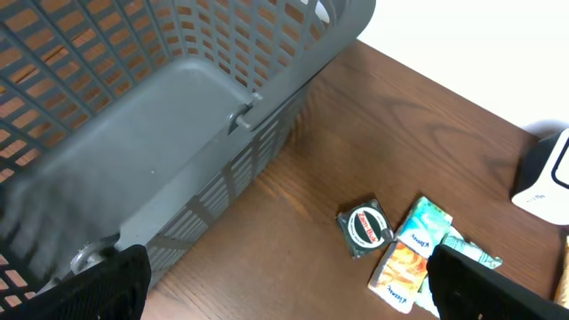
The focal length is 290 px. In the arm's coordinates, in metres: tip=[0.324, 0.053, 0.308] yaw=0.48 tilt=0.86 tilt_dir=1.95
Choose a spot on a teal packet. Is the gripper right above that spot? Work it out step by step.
Teal packet: at (423, 229)
Spot straight below the gripper: (258, 278)
Offset right in the image ~ 0.224 m
Offset up in the image ~ 0.063 m
Image right, in the arm's axes = (cos(yaw), sin(yaw)) = (cos(0.48), sin(0.48)) = (0.887, 0.462)
Image up, in the arm's axes = (-sin(yaw), cos(yaw)) = (-0.462, 0.887)
Move = offset right * image right + offset up * image up = 0.224 * (0.887, 0.462) + 0.063 * (-0.462, 0.887) = (0.170, 0.159) m
Target = tip + move = (0.324, 0.053) + (0.170, 0.159) = (0.494, 0.212) m
Distance to move = sqrt(0.170**2 + 0.159**2) = 0.233 m
Lined up (within 0.02 m)? 0.233 >= 0.02, so no
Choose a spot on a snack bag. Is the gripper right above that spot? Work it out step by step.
Snack bag: at (400, 274)
Spot straight below the gripper: (258, 278)
Offset right in the image ~ 0.184 m
Offset up in the image ~ 0.005 m
Image right, in the arm's axes = (cos(yaw), sin(yaw)) = (cos(0.48), sin(0.48)) = (0.887, 0.462)
Image up, in the arm's axes = (-sin(yaw), cos(yaw)) = (-0.462, 0.887)
Move = offset right * image right + offset up * image up = 0.184 * (0.887, 0.462) + 0.005 * (-0.462, 0.887) = (0.161, 0.089) m
Target = tip + move = (0.324, 0.053) + (0.161, 0.089) = (0.485, 0.142) m
Distance to move = sqrt(0.161**2 + 0.089**2) = 0.184 m
Lined up (within 0.02 m)? 0.184 >= 0.02, so no
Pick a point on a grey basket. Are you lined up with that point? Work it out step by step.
Grey basket: at (188, 71)
Spot straight below the gripper: (258, 278)
Offset right in the image ~ -0.127 m
Offset up in the image ~ 0.310 m
Image right, in the arm's axes = (cos(yaw), sin(yaw)) = (cos(0.48), sin(0.48)) = (0.887, 0.462)
Image up, in the arm's axes = (-sin(yaw), cos(yaw)) = (-0.462, 0.887)
Move = offset right * image right + offset up * image up = -0.127 * (0.887, 0.462) + 0.310 * (-0.462, 0.887) = (-0.256, 0.216) m
Target = tip + move = (0.324, 0.053) + (-0.256, 0.216) = (0.068, 0.269) m
Distance to move = sqrt((-0.256)**2 + 0.216**2) = 0.335 m
Lined up (within 0.02 m)? 0.335 >= 0.02, so no
